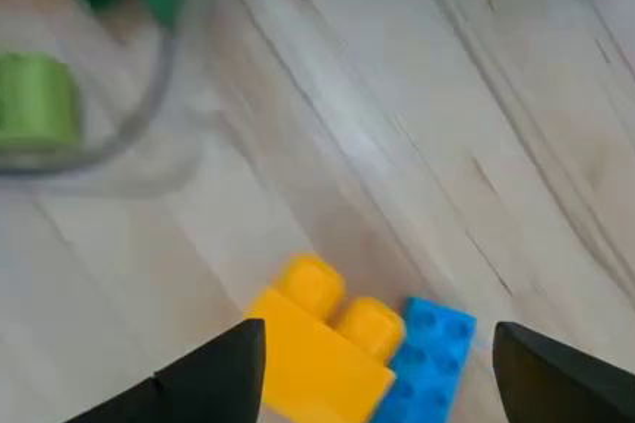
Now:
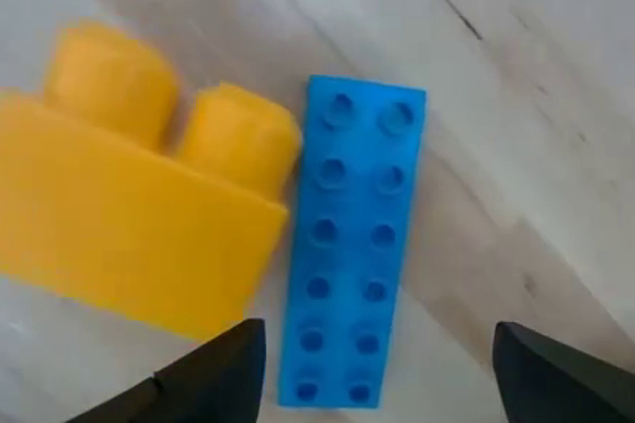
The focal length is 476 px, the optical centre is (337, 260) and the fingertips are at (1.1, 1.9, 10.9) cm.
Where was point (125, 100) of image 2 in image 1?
[320, 298]
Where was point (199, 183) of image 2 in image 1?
[349, 349]
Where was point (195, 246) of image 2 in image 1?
[339, 385]
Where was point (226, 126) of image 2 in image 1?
[364, 318]
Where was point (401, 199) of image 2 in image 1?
[453, 379]
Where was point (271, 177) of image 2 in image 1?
[385, 352]
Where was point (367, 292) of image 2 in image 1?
out of view
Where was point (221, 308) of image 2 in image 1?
out of view
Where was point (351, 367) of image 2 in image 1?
out of view
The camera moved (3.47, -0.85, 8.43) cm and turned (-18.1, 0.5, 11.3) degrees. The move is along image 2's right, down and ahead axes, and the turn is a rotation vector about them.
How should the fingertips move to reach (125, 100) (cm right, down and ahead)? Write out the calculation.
Match in image 1: (320, 298)
Lens distortion: small
With the camera's turn undone = (320, 298) rotated by (18.1, -0.5, -11.3) degrees = (308, 150)
Disparity in x = 308 - 125 = 183 px
Pixels from centre = 308 - 337 = -29 px
Depth = (focal length · move right - pixels from centre · move ahead) / disparity = (476 · 3.47 - (-29) · 8.43) / 183 = (1651.72 - (-244.47)) / 183 = 1896.19 / 183 = 10.4 cm
Right of the camera = (x - centre x) · depth / focal length = (125 - 337) · 10.4 / 476 = -4.6 cm
Down from the camera = (y - centre y) · depth / focal length = (100 - 260) · 10.4 / 476 = -3.5 cm
Offset = (right, down, depth) - fingertips = (-4.6, -3.5, 10.4) - (1.1, 1.9, 10.9) = (-5.7, -5.4, -0.5) cm
Between the fingers? no
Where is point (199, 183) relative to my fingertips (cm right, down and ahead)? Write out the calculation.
Match in image 1: (349, 349)
Lens distortion: small
With the camera's turn undone = (349, 349) rotated by (18.1, -0.5, -11.3) degrees = (347, 195)
Disparity in x = 347 - 199 = 148 px
Pixels from centre = 347 - 337 = 10 px
Depth = (focal length · move right - pixels from centre · move ahead) / disparity = (476 · 3.47 - 10 · 8.43) / 148 = (1651.72 - 84.3) / 148 = 1567.42 / 148 = 10.6 cm
Right of the camera = (x - centre x) · depth / focal length = (199 - 337) · 10.6 / 476 = -3.1 cm
Down from the camera = (y - centre y) · depth / focal length = (183 - 260) · 10.6 / 476 = -1.7 cm
Offset = (right, down, depth) - fingertips = (-3.1, -1.7, 10.6) - (1.1, 1.9, 10.9) = (-4.2, -3.6, -0.3) cm
Between the fingers? no
